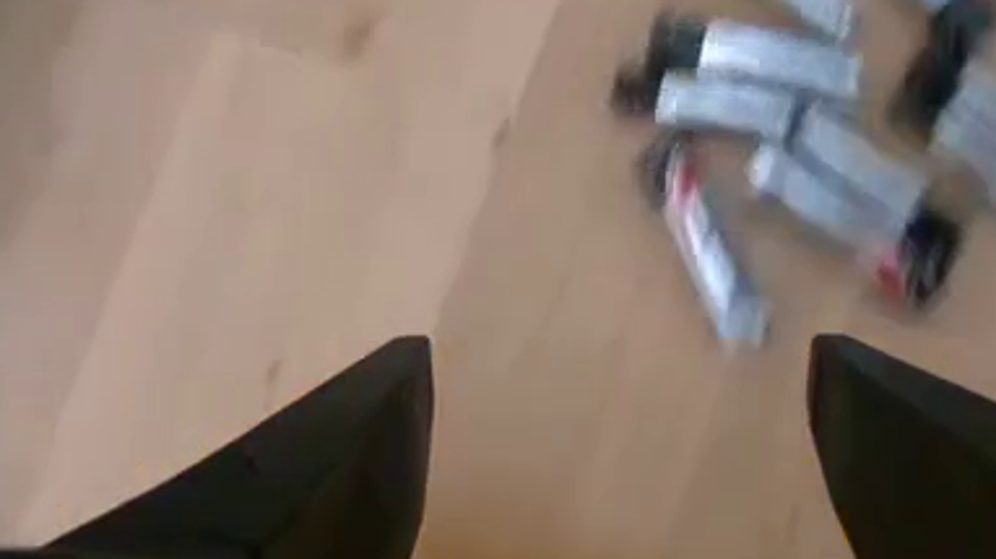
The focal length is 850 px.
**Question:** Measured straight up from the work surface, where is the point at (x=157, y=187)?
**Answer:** It's 0.0 centimetres up.

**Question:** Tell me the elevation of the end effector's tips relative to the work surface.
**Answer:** The drop is 9.1 centimetres.

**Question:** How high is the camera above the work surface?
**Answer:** The camera is at 20.2 centimetres.

